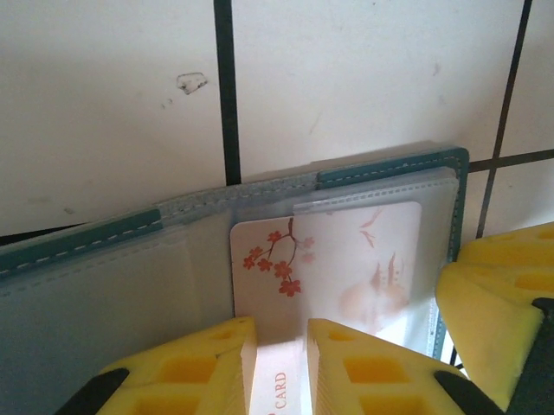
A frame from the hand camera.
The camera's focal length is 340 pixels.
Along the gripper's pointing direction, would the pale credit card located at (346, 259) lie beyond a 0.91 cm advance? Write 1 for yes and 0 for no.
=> 1
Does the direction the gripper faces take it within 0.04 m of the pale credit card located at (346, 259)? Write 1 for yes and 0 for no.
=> 1
